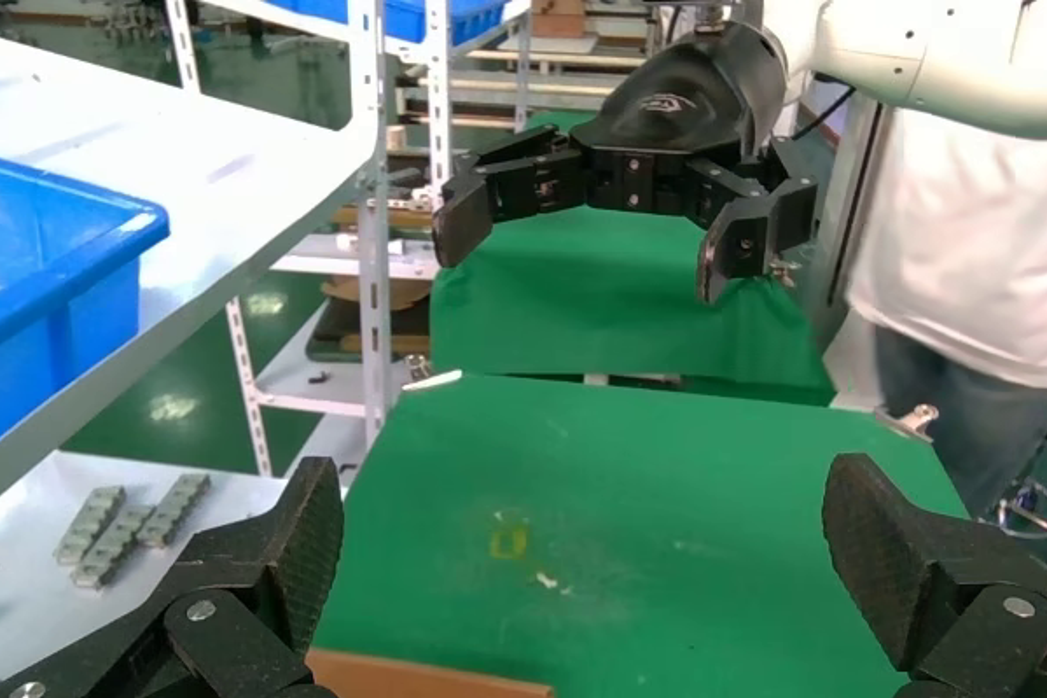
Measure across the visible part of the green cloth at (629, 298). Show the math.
Physical span ≈ 64.8 cm
Endpoints: (435, 281), (802, 315)
Span in the image = √((802 - 435)² + (315 - 281)²) = 369 px
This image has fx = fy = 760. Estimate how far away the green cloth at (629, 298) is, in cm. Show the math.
Distance = focal length · physical span / span in the image = 760 · 64.8 / 369 = 133.5 cm
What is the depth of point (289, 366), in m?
1.745
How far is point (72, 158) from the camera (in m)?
0.540
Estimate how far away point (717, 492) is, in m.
0.741
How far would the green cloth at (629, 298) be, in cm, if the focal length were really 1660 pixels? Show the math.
Distance = focal length · physical span / span in the image = 1660 · 64.8 / 369 = 291.5 cm
